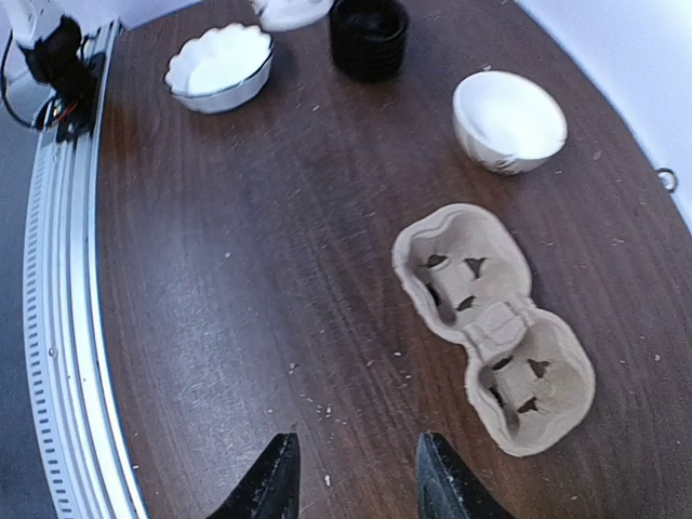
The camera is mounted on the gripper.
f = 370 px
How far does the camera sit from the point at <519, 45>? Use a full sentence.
The point at <519, 45> has a depth from the camera of 17.5in.
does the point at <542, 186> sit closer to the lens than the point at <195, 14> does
Yes
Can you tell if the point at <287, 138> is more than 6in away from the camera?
Yes
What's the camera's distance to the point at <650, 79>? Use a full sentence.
The depth of the point at <650, 79> is 13.8in.
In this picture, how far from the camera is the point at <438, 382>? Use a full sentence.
Seen from the camera, the point at <438, 382> lies at a depth of 11.6in.
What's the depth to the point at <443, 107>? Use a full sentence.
Judging by eye, the point at <443, 107> is 15.6in from the camera.
